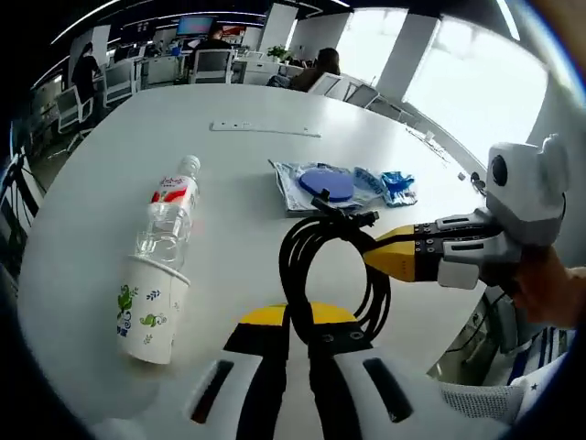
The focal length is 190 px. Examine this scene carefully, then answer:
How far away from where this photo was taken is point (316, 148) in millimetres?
447

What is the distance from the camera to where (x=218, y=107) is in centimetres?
49.8

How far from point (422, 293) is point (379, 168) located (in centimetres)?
35.2

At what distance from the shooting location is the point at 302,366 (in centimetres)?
15.1

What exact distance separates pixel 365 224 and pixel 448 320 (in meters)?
0.266

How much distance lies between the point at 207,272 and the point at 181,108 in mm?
553

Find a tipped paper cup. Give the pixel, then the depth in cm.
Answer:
(146,316), 9.8 cm

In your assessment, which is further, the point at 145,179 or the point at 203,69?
the point at 203,69

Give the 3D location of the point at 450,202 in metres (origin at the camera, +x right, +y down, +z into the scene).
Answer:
(0.552, -0.059, 0.532)

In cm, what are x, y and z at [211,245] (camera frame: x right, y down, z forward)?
(-10.3, 3.2, 21.4)

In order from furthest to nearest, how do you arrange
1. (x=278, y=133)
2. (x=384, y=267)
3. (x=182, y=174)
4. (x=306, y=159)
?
(x=278, y=133) > (x=306, y=159) > (x=182, y=174) > (x=384, y=267)

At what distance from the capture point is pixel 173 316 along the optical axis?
11.9cm

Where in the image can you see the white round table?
[92, 183]

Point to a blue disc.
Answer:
[325,183]

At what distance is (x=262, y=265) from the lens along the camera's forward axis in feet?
0.711

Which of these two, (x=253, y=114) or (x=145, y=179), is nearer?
(x=145, y=179)

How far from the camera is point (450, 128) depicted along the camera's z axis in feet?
5.248

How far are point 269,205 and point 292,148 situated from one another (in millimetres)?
198

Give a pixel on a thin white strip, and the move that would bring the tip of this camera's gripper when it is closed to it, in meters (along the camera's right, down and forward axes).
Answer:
[265,130], offset (-0.078, -0.271, 0.321)

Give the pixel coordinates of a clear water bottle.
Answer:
(169, 206)

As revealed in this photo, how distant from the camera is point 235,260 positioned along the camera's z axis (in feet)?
0.692

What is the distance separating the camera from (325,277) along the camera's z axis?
22.9 cm

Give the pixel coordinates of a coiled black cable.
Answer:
(298, 247)
